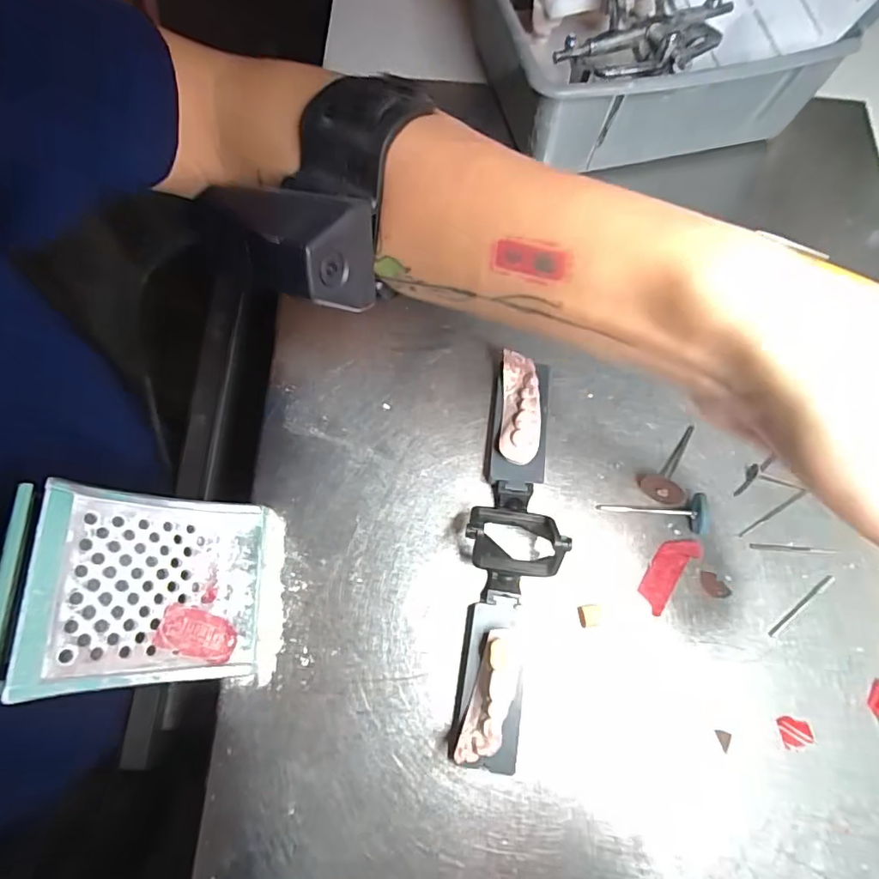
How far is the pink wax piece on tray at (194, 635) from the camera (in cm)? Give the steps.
Opposite edges: (160, 622), (235, 647)
Actual span ≈ 3.4 cm
Span in the image = √((235 - 160)² + (647 - 622)²) = 79 px
Focal length ≈ 530 px
Distance from the camera = focal length · actual span / span in the image = 530 · 3.4 / 79 = 22.8 cm
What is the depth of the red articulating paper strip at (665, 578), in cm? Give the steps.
Opposite edges: (697, 543), (651, 613)
Actual span ≈ 3.9 cm
Span in the image = √((697 - 651)² + (613 - 543)²) = 84 px
Distance from the camera = focal length · actual span / span in the image = 530 · 3.9 / 84 = 24.6 cm
